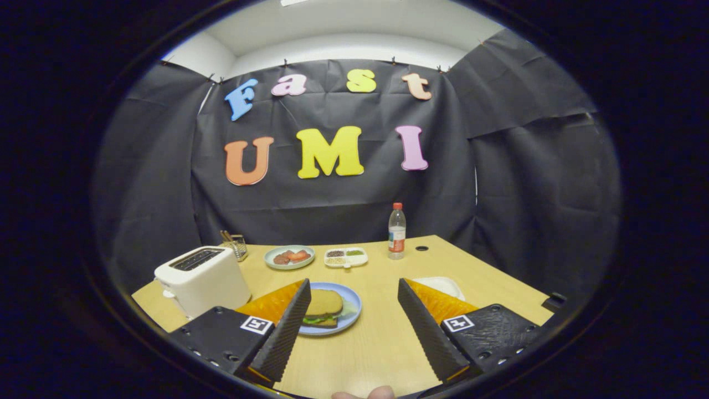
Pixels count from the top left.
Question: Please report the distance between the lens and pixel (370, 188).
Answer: About 98.9 centimetres.

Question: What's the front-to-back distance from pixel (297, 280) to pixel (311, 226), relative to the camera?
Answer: About 46.3 centimetres.

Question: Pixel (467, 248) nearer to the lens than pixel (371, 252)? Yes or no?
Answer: No.

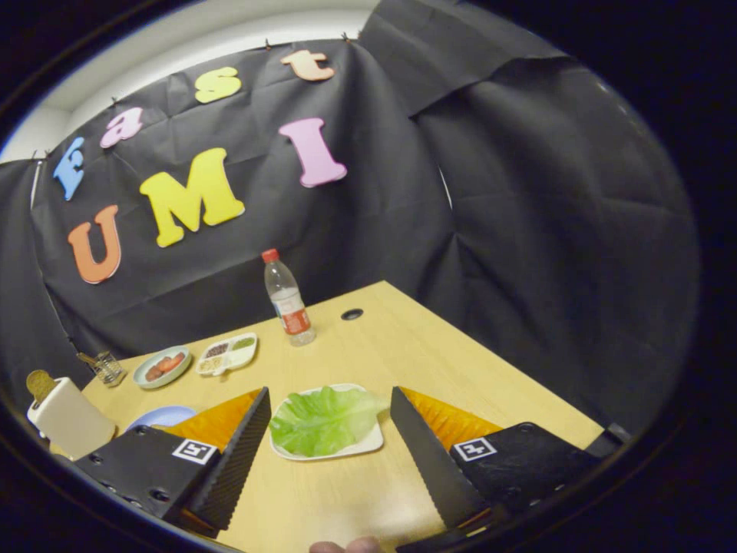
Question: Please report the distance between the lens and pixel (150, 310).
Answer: About 66.5 centimetres.

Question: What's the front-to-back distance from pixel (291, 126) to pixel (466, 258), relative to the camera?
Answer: About 27.7 centimetres.

